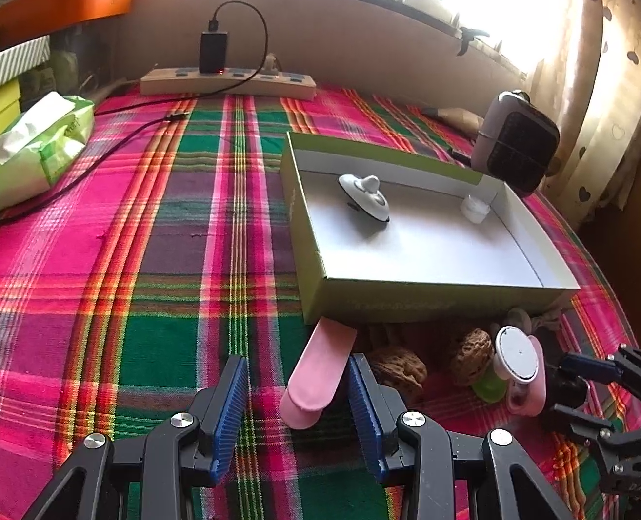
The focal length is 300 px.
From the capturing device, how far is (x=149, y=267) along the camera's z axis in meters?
0.146

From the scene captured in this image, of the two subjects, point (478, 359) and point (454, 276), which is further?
point (454, 276)

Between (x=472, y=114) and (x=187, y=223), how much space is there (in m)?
0.585

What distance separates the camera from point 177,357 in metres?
0.119

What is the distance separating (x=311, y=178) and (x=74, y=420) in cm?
22.7

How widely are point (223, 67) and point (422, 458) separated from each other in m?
0.476

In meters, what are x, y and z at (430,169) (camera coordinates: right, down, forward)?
(0.103, -0.086, 0.261)

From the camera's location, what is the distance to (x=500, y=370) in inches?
4.85

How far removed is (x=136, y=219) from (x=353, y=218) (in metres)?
0.149

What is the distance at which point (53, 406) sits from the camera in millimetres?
82

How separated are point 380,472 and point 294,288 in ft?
0.365

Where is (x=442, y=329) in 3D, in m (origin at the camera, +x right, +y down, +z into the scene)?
(0.074, 0.040, 0.167)

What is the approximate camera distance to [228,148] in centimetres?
24.8

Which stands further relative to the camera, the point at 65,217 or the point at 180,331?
the point at 65,217

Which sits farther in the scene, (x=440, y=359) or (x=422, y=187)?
(x=422, y=187)

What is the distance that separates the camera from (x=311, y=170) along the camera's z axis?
24.3 cm

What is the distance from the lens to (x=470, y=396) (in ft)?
0.458

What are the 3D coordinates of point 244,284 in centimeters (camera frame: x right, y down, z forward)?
(-4.0, 1.3, 15.5)

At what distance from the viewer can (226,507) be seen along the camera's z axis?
0.081 metres

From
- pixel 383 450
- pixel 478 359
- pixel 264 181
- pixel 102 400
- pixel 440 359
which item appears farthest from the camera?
pixel 264 181

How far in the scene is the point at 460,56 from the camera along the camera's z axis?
0.506 m

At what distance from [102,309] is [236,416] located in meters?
0.094

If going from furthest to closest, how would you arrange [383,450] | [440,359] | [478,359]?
[440,359], [478,359], [383,450]
